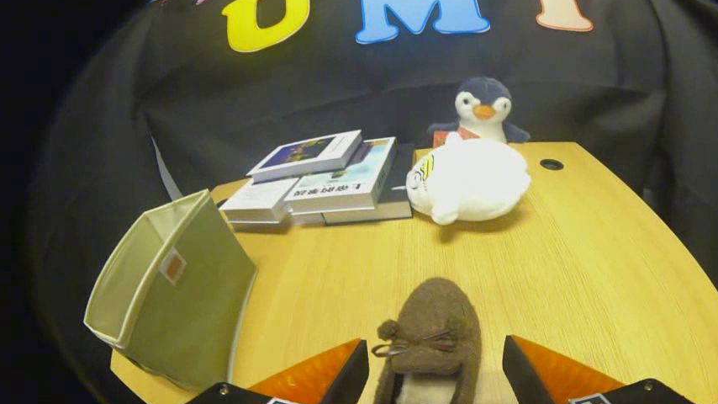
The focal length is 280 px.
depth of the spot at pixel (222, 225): 14.8 in
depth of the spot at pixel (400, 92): 27.4 in
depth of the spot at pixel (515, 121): 24.4 in
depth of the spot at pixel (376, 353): 8.2 in
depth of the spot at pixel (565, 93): 20.5 in
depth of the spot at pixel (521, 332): 8.6 in
